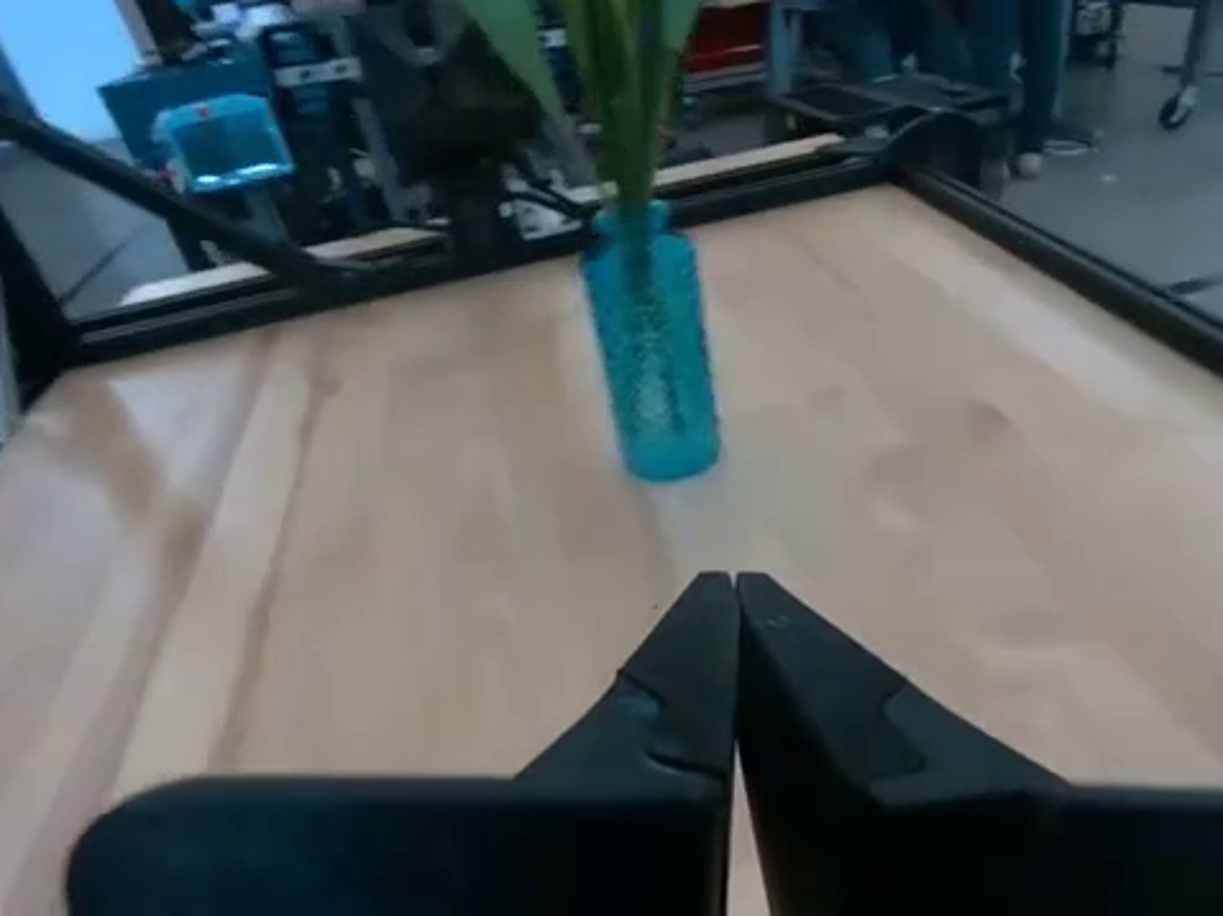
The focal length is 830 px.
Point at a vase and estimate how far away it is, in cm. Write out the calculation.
Pixel: (638, 264)
Edge pixels: (630, 217), (674, 480)
Size in the image = sqrt((674 - 630)**2 + (480 - 217)**2) = 267 px
True size ~ 13.1 cm
Distance from the camera = focal length * true size / size in the image = 830 * 13.1 / 267 = 40.7 cm
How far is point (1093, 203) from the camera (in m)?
2.75
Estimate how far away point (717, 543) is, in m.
0.38
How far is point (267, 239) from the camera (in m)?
0.66
